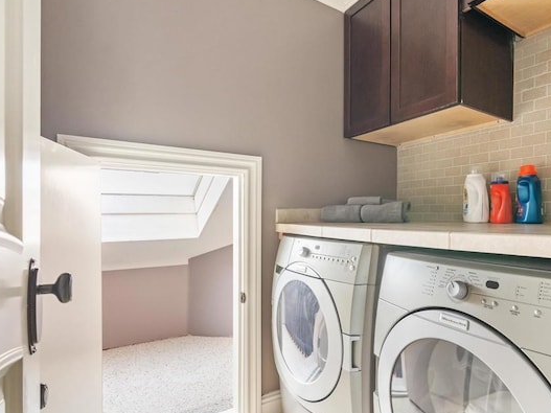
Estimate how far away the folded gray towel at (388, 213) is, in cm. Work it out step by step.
Edges: (359, 212), (407, 212)
Physical size ≈ 24.7 cm
Size in pixels = 407 - 359 = 48 px
Focal length ≈ 330 px
Depth = focal length · physical size / size in pixels = 330 · 24.7 / 48 = 169.8 cm
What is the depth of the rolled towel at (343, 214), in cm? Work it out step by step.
Edges: (320, 213), (360, 213)
Physical size ≈ 21.8 cm
Size in pixels = 360 - 320 = 40 px
Depth = focal length · physical size / size in pixels = 330 · 21.8 / 40 = 179.8 cm
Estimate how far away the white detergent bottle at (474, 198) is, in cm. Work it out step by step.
Edges: (476, 168), (476, 223)
Physical size ≈ 29.3 cm
Size in pixels = 223 - 168 = 55 px
Depth = focal length · physical size / size in pixels = 330 · 29.3 / 55 = 175.8 cm
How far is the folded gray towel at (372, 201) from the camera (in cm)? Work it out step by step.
Edges: (347, 200), (393, 200)
Physical size ≈ 25.9 cm
Size in pixels = 393 - 347 = 46 px
Depth = focal length · physical size / size in pixels = 330 · 25.9 / 46 = 185.8 cm
